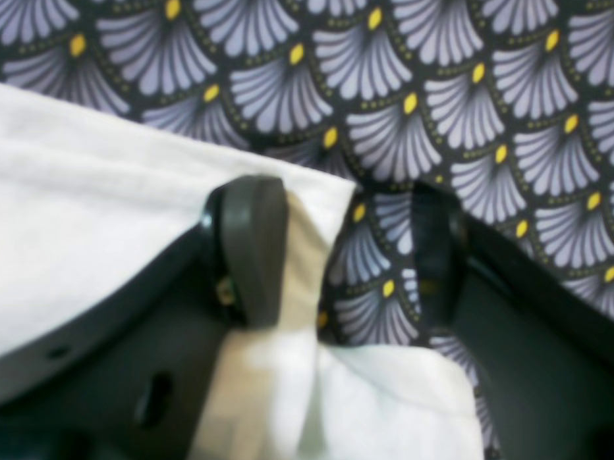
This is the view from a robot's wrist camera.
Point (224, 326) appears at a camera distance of 0.10 m.
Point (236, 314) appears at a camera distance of 0.09 m.
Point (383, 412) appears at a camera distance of 0.11 m.
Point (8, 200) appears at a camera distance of 0.11 m.
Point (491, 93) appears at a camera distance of 0.11 m.
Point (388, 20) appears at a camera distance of 0.11 m.
